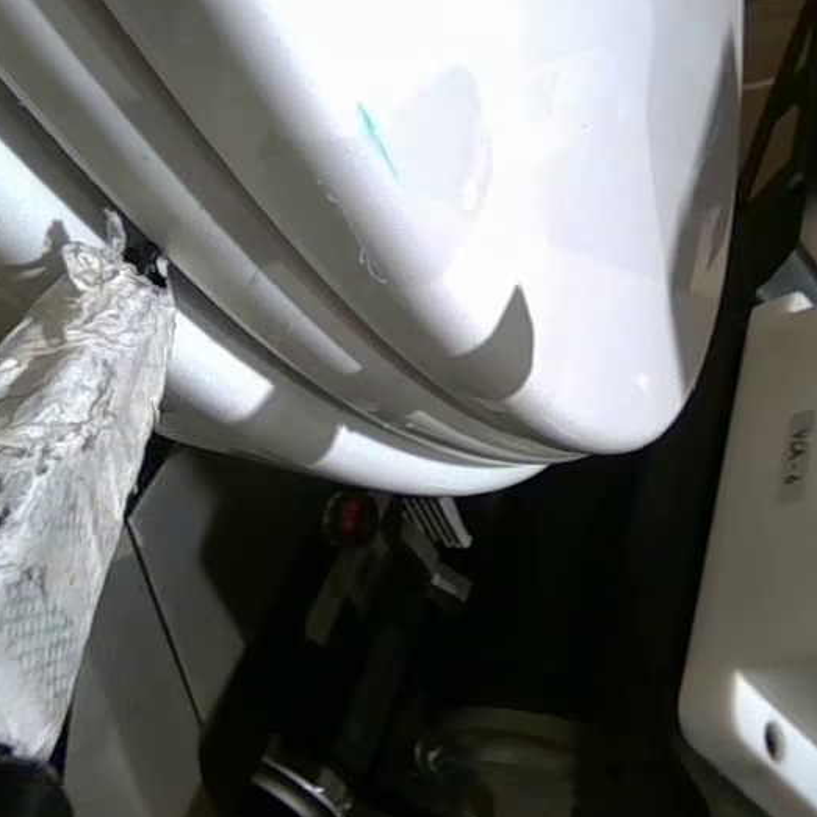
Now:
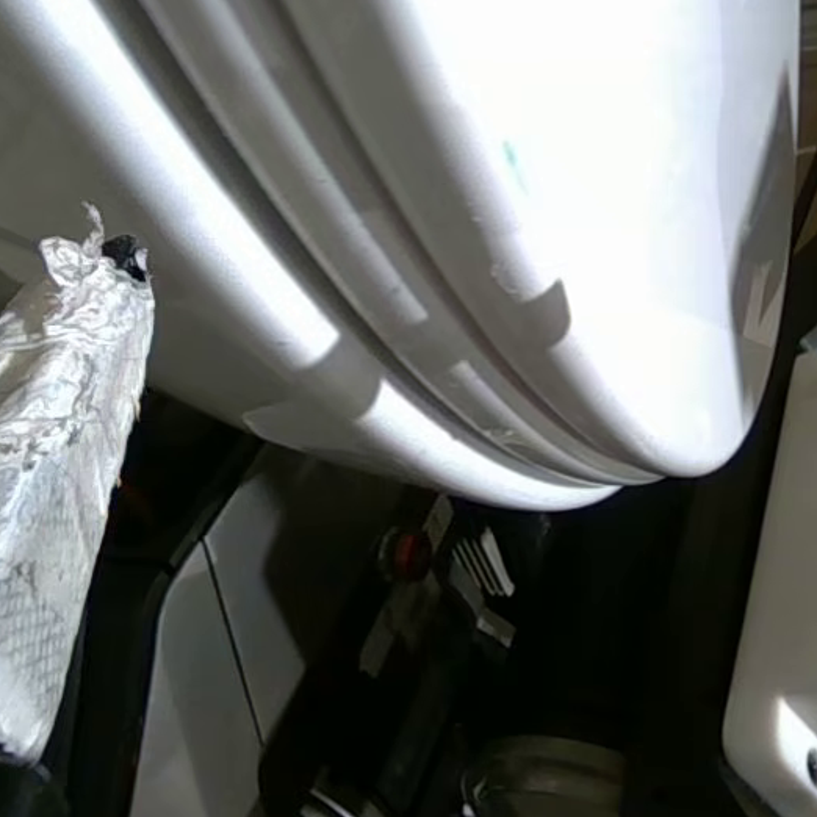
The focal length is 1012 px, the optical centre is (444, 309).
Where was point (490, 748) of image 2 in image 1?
[444, 718]
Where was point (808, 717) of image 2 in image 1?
[766, 691]
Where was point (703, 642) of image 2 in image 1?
[658, 613]
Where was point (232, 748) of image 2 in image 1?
[173, 733]
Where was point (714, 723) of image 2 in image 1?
[669, 696]
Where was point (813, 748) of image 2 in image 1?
[771, 721]
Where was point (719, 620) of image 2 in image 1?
[674, 590]
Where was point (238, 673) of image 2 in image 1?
[176, 656]
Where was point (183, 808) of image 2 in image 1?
[126, 794]
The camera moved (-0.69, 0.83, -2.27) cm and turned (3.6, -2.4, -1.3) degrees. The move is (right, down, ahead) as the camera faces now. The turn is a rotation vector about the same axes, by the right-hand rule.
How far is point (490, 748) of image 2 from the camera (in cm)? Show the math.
In image 1: (444, 718)
Lens distortion: small
Corrected for the turn = (444, 718) rotated by (-3.6, 2.4, 1.3) degrees = (477, 795)
Parallax in y = 795 - 748 = 47 px
Pixels from centre = 795 - 309 = 486 px
Depth = (focal length · move down - pixels from centre · move ahead) / parallax = (1012 · 0.83 - 486 · (-2.27)) / 47 = (839.96 - (-1103.22)) / 47 = 1943.18 / 47 = 41.3 cm
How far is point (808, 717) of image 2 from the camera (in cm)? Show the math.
In image 1: (766, 691)
Lens distortion: small
Corrected for the turn = (766, 691) rotated by (-3.6, 2.4, 1.3) degrees = (813, 780)
Parallax in y = 780 - 717 = 63 px
Pixels from centre = 780 - 309 = 471 px
Depth = (focal length · move down - pixels from centre · move ahead) / parallax = (1012 · 0.83 - 471 · (-2.27)) / 63 = (839.96 - (-1069.17)) / 63 = 1909.13 / 63 = 30.3 cm
